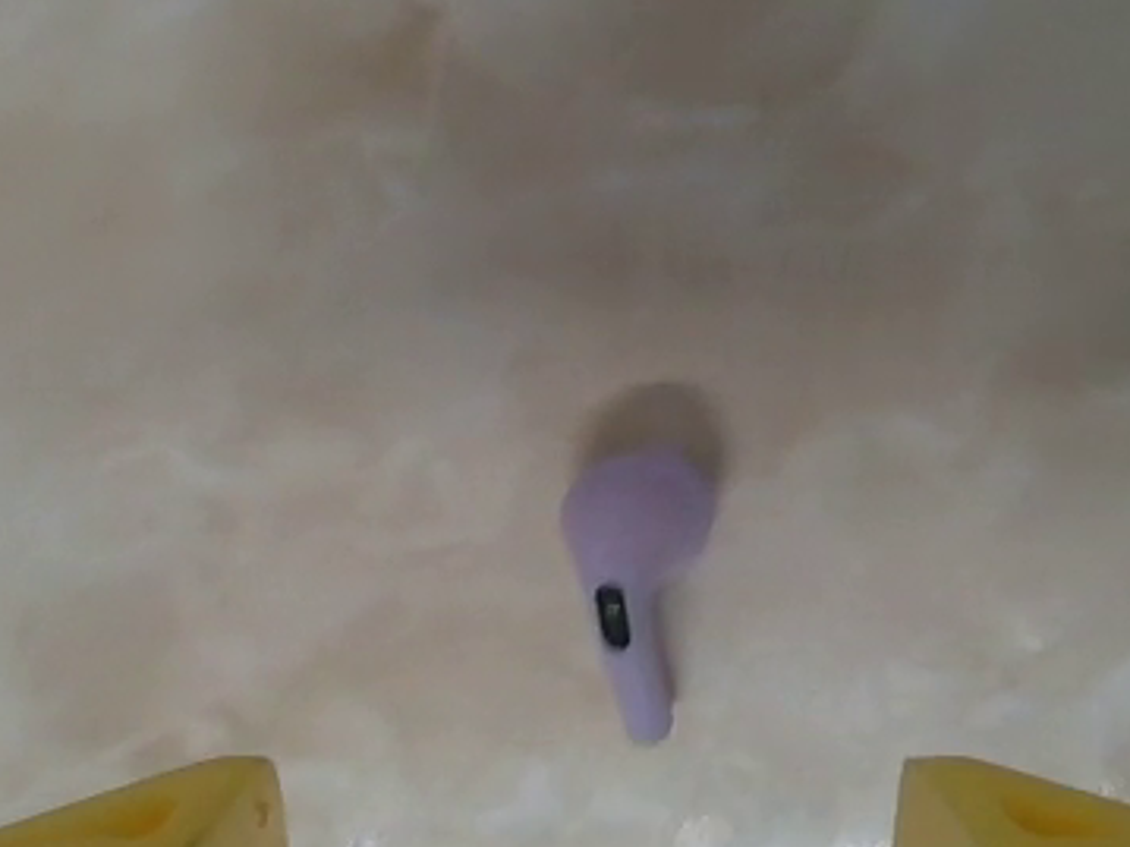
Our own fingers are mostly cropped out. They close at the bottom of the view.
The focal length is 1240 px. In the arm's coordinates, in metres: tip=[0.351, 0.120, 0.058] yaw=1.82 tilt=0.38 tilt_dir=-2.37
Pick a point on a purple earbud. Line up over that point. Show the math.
Purple earbud: at (640, 508)
Where the gripper would land: (663, 629)
Error right in the image ≈ -0.002 m
Error up in the image ≈ 0.014 m
Image right, in the arm's axes = (cos(yaw), sin(yaw)) = (cos(1.82), sin(1.82)) = (-0.247, 0.969)
Image up, in the arm's axes = (-sin(yaw), cos(yaw)) = (-0.969, -0.247)
Move = error right × image right + error up × image up = -0.002 × (-0.247, 0.969) + 0.014 × (-0.969, -0.247) = (-0.013, -0.005) m
New position = tip + move = (0.351, 0.120) + (-0.013, -0.005) = (0.338, 0.115) m
Length of the move = √((-0.013)² + (-0.005)²) = 0.014 m
Lined up already (within 0.02 m)? 0.014 < 0.02, so yes
